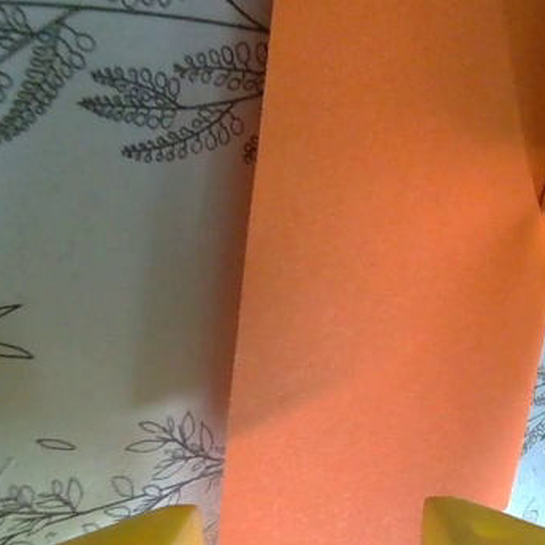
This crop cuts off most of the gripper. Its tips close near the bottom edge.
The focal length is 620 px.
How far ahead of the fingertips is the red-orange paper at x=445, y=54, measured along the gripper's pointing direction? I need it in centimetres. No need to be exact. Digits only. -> 4
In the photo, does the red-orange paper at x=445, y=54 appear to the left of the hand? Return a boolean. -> false
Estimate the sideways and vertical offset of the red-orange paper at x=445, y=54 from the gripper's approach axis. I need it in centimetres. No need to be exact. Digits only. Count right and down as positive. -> [2, -6]
